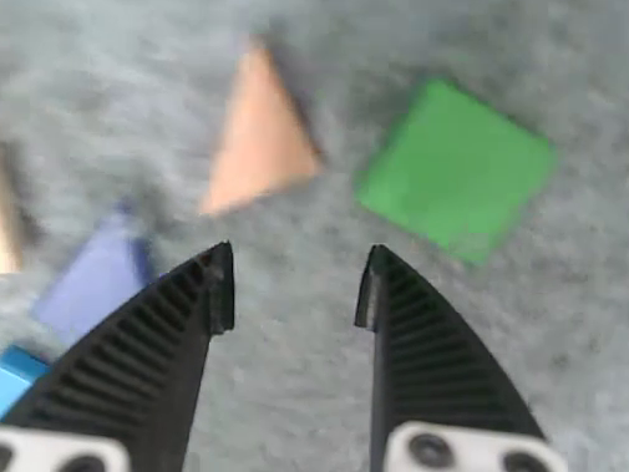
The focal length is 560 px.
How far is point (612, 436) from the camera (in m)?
0.177
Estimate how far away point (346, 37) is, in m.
0.130
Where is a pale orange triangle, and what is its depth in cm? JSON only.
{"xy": [258, 133], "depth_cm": 13.6}
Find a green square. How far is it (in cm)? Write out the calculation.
Pixel: (455, 167)
Opposite edges: (389, 135), (519, 210)
Span in the image = √((519 − 389)² + (210 − 135)²) = 150 px
Real span ≈ 3.6 cm
Distance = focal length × real span / span in the image = 560 × 3.6 / 150 = 13.4 cm
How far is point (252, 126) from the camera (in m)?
0.135
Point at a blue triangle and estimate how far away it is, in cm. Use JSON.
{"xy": [0, 386], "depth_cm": 17.2}
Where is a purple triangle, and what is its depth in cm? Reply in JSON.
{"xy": [97, 278], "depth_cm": 15.6}
